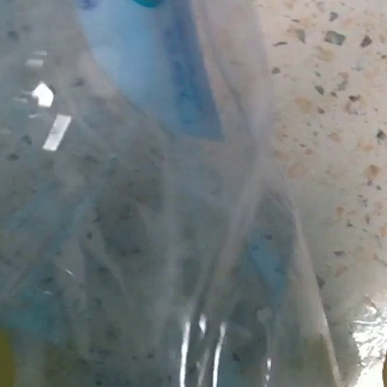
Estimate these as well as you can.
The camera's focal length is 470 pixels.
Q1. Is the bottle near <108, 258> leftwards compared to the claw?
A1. Yes.

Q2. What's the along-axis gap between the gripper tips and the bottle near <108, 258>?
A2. 0.016 meters.

